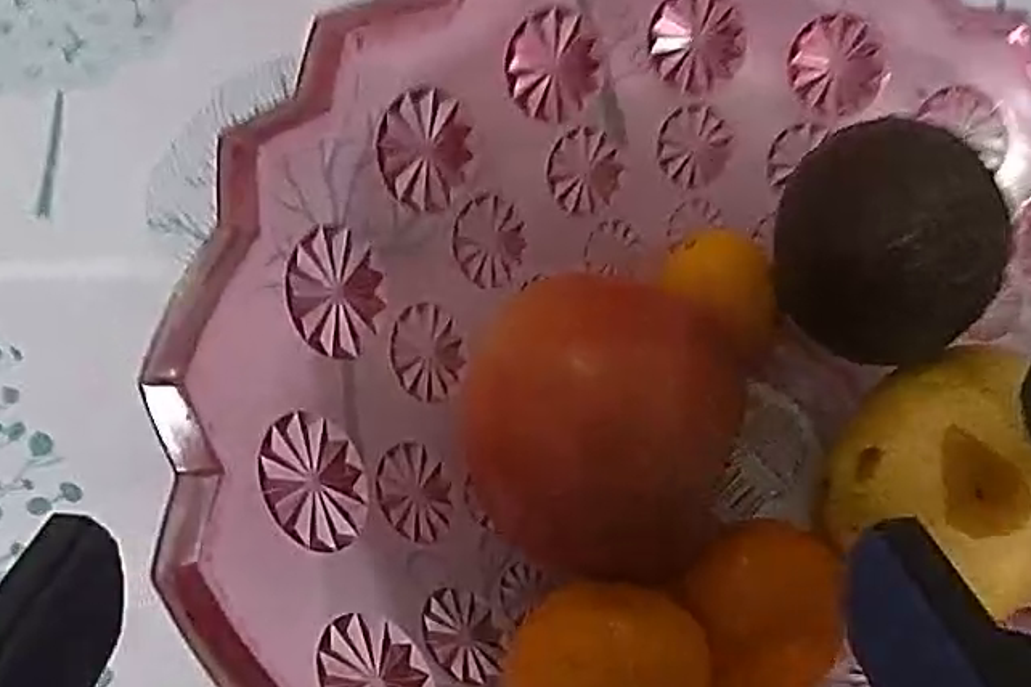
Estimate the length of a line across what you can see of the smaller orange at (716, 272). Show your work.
True span ≈ 3.3 cm
Edges: (683, 240), (776, 329)
Span in the image = √((776 − 683)² + (329 − 240)²) = 129 px
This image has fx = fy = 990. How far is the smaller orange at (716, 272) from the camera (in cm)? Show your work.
Depth = focal length × true span / span in the image = 990 × 3.3 / 129 = 25.3 cm
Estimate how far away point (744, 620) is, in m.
0.20
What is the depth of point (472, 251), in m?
0.25
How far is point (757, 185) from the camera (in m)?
0.28
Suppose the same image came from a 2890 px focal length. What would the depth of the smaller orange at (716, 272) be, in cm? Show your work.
Depth = focal length × true span / span in the image = 2890 × 3.3 / 129 = 73.9 cm
